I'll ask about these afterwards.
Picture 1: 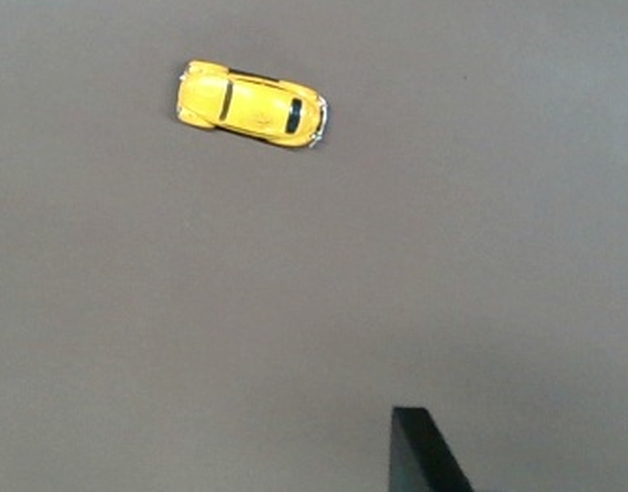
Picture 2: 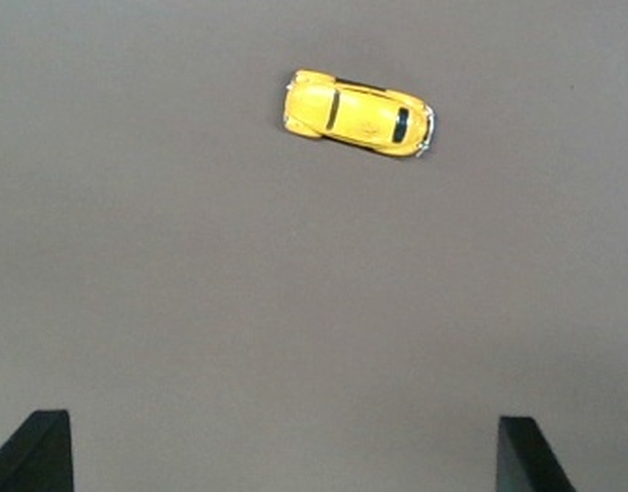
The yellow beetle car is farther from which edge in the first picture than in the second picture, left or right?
Right

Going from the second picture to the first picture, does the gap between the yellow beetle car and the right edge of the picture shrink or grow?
Grow

